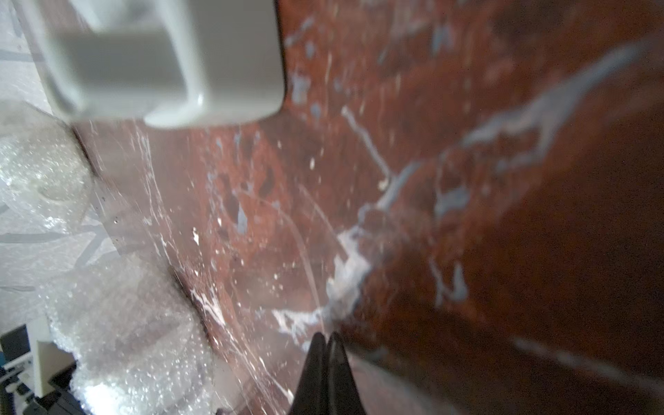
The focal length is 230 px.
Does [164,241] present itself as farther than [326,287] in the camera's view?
Yes

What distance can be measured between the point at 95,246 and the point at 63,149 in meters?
0.488

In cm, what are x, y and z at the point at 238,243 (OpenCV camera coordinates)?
(-5.0, 1.8, 13.4)

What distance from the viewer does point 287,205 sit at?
92 millimetres

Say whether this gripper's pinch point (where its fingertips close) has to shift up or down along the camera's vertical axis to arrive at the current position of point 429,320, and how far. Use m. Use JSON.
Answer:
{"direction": "up", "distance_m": 0.021}

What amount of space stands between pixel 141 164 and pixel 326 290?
20.8 cm

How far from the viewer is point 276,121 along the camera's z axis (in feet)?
0.259

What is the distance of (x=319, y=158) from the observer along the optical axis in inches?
2.86

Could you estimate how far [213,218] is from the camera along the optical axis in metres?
0.145

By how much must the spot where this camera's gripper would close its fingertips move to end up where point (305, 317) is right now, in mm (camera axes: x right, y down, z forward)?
(-10, -1, 19)

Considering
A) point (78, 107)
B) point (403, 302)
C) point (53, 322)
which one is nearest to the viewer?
point (78, 107)

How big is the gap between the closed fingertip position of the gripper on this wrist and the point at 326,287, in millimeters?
21

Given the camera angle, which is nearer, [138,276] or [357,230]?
[357,230]

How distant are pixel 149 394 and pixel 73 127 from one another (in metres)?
0.410

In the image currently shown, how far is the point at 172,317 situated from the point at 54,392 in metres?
0.142

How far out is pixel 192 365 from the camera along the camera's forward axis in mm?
241

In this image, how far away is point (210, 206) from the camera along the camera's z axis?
141 mm

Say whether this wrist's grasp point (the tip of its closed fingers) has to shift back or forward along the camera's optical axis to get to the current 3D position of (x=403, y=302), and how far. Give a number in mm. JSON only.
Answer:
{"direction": "back", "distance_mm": 24}

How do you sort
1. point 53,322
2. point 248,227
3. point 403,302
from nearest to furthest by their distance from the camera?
point 403,302, point 248,227, point 53,322

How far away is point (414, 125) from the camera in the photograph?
5.2cm

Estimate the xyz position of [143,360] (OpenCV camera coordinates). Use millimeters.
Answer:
(-157, 123, 203)

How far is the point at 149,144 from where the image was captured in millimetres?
173

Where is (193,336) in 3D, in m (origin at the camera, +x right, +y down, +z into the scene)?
(-0.135, 0.123, 0.241)

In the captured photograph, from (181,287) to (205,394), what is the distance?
0.112m

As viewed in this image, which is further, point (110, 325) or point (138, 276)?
point (138, 276)

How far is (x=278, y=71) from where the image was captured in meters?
0.061

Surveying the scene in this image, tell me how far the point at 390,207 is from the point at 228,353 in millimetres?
260
